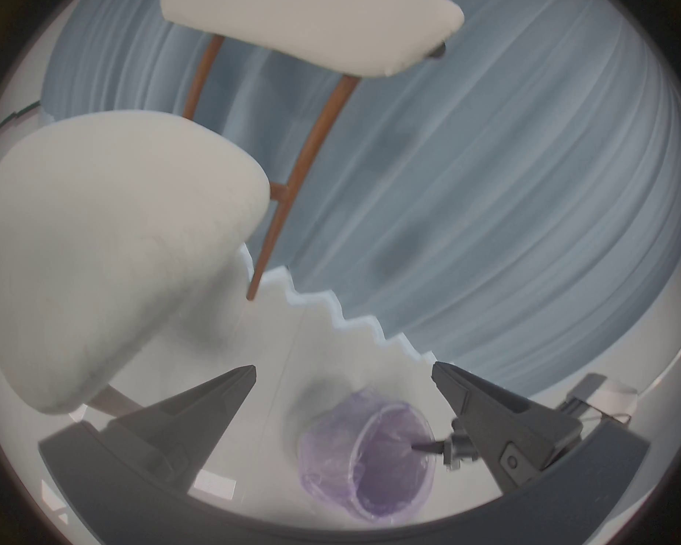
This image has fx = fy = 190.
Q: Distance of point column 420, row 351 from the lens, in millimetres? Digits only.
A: 820
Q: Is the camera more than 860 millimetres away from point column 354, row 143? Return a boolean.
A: False
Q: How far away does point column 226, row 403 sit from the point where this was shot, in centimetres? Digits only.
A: 6.3
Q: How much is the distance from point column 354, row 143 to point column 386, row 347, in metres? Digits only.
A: 0.756
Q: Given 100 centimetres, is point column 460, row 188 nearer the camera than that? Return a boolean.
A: True
